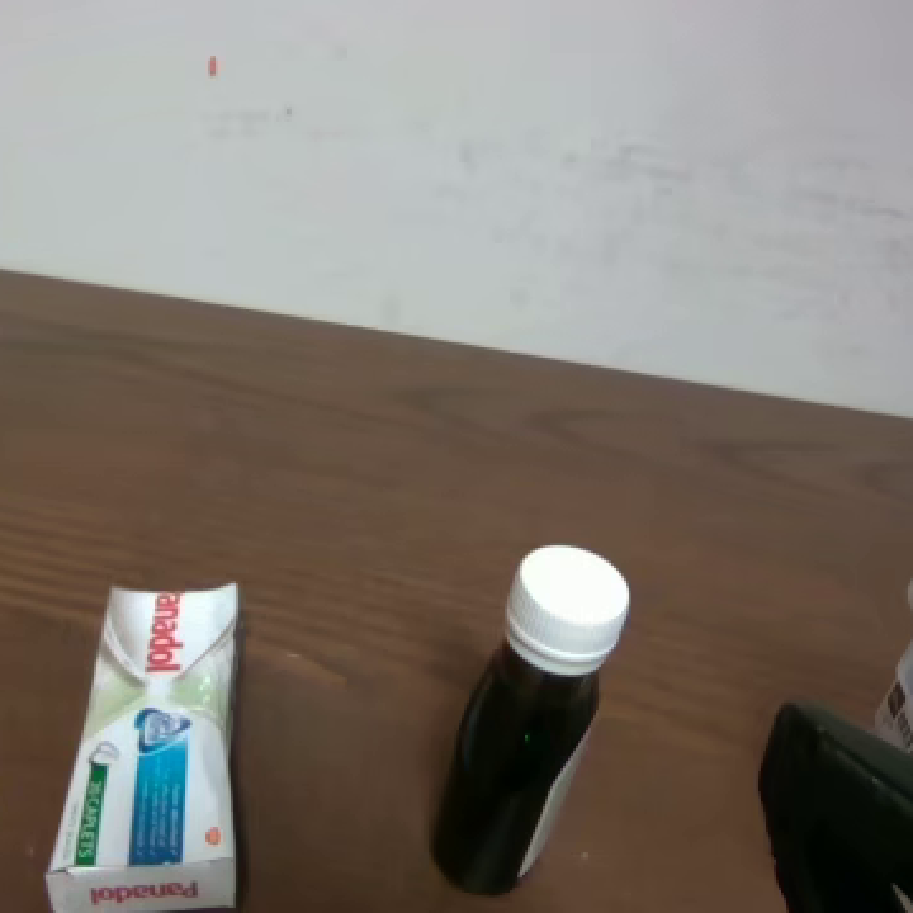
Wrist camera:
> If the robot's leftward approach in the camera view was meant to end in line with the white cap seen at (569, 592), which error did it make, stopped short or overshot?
Overshot.
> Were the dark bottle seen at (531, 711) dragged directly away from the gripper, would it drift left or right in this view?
Right.
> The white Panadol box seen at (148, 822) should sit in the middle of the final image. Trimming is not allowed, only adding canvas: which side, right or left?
Left.
